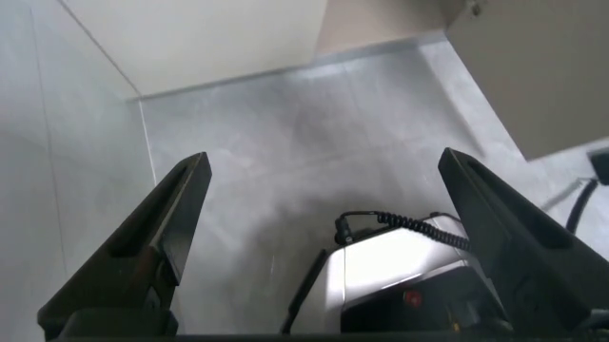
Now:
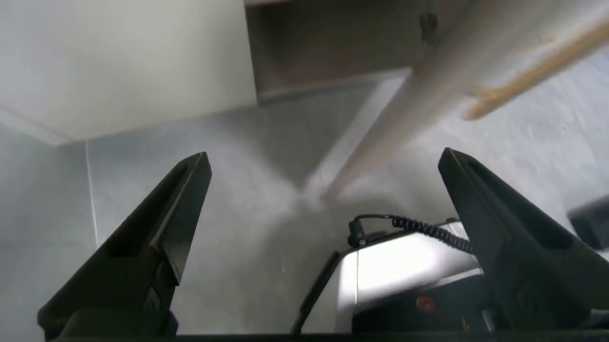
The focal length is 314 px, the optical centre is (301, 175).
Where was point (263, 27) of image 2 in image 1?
out of view
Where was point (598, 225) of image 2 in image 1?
[601, 168]
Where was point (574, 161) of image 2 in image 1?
hidden
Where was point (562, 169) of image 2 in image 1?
hidden
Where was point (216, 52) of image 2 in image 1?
out of view
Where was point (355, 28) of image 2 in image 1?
out of view
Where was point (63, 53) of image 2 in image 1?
out of view
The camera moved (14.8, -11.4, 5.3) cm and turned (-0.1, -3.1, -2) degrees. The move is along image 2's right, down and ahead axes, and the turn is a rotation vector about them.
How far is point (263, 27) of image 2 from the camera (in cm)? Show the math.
Match in image 1: out of view, so can't triangulate
Depth by eye ≈ 64.3 cm
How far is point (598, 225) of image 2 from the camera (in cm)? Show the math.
Match in image 1: (601, 168)
Lens distortion: small
With the camera's turn undone = (601, 168) rotated by (0.1, 3.1, 2) degrees = (635, 178)
Disparity in y = 178 - 225 = -47 px
Pixels from centre = 178 - 175 = 3 px
Depth = (focal length * move down - pixels from centre * move ahead) / disparity = (314 * (-11.4) - 3 * 5.3) / (-47) = (-3579.6 - 15.9) / (-47) = -3595.5 / (-47) = 76.5 cm
